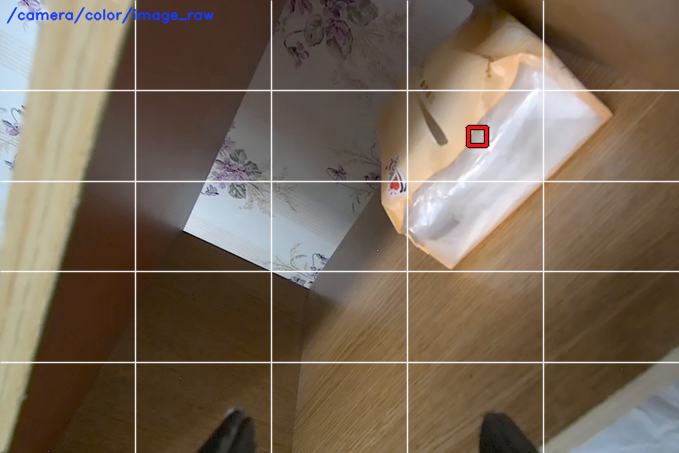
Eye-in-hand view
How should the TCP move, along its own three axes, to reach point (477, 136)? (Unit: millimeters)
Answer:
Right 50 mm, then up 44 mm, then forward 95 mm
